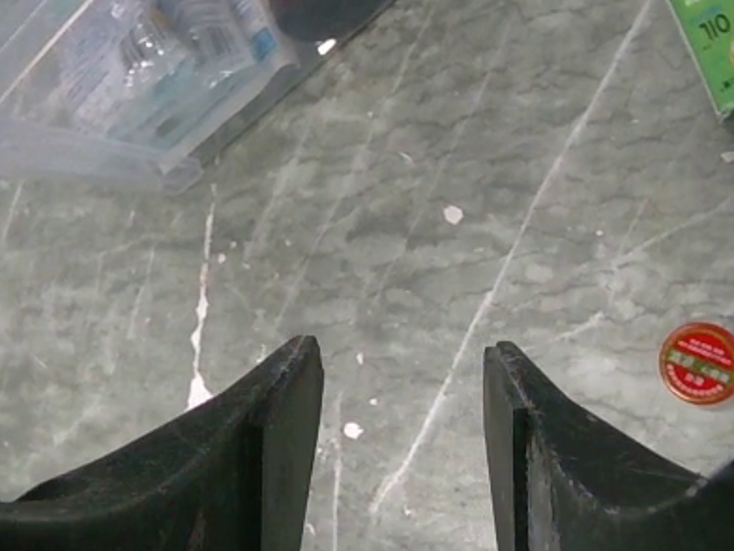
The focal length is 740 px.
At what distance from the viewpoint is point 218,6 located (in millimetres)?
283

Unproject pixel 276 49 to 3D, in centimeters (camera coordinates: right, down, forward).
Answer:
(-3.5, -8.8, 28.8)

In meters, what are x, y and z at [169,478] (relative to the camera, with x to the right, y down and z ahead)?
(-0.021, 0.022, 0.082)

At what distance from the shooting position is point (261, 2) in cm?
28.3

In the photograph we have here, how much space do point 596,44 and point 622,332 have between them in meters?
0.100

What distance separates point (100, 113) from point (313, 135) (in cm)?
8.1

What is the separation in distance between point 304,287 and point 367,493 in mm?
86

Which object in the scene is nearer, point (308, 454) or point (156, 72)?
point (308, 454)

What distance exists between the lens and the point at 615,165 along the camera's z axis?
9.61 inches

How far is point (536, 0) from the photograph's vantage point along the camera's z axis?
259 millimetres

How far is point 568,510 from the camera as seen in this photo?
6.5cm

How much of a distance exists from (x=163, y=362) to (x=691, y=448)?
0.230m

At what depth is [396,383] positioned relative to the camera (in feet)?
0.937

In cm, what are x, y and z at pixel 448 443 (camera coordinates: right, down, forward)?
(3.1, 6.2, 27.4)

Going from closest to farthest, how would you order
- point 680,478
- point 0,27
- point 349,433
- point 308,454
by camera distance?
point 680,478 < point 308,454 < point 0,27 < point 349,433

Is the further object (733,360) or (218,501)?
(733,360)

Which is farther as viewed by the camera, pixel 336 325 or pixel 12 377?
pixel 12 377

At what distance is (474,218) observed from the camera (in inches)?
10.62

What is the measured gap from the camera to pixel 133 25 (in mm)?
280

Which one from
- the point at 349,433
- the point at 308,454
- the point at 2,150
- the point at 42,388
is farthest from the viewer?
the point at 42,388

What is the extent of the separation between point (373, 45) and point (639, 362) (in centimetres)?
15.8

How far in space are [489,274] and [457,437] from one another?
0.202 ft

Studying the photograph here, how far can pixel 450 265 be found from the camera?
0.274m
